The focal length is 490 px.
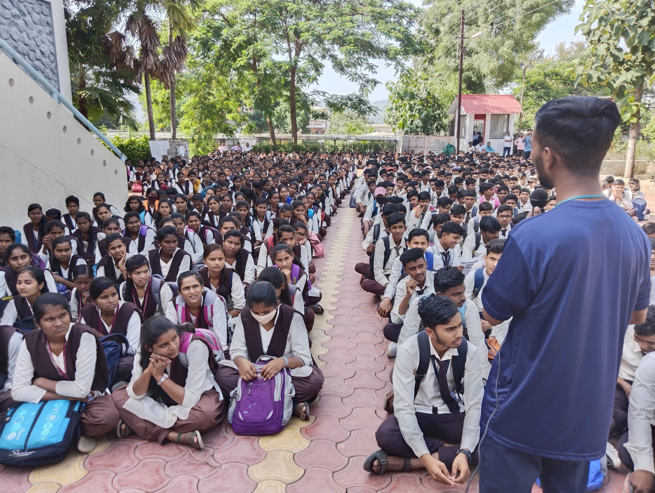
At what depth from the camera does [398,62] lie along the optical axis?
21.9m

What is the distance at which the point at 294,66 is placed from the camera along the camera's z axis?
21.6 metres

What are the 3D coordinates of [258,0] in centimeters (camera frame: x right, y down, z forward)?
(-291, -1039, 2077)

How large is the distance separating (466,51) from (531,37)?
3.36 m

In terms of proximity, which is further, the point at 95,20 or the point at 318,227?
the point at 95,20

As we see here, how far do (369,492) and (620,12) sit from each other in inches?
391

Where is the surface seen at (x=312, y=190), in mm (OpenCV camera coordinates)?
(-272, -1017, 8945)

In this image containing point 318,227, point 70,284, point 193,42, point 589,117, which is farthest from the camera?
point 193,42

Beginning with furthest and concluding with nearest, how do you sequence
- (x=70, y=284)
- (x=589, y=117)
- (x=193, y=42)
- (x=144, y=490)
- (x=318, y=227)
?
(x=193, y=42) > (x=318, y=227) > (x=70, y=284) > (x=144, y=490) > (x=589, y=117)

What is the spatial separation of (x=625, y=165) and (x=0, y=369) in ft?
51.8

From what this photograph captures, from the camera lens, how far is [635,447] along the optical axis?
247cm

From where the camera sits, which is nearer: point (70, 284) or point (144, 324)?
point (144, 324)

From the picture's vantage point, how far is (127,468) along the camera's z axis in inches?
112

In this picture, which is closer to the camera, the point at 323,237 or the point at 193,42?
the point at 323,237

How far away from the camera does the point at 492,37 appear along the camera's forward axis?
2644 centimetres

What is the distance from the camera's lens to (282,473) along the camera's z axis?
2793 mm

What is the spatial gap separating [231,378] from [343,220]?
8111 millimetres

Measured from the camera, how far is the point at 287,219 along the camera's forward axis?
262 inches

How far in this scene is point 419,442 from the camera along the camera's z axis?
2498mm

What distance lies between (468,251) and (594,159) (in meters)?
4.14

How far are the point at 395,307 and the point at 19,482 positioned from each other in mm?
2759

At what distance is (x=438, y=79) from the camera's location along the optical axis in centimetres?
2769

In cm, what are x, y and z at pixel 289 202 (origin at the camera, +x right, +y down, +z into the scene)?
(-63, -73, 823)
